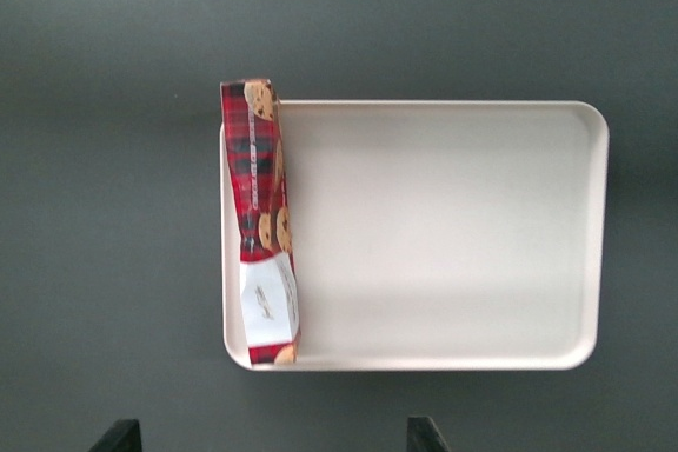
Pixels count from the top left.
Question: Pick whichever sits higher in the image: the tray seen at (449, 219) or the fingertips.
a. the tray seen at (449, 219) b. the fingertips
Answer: a

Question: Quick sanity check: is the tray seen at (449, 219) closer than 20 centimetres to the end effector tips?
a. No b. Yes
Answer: a

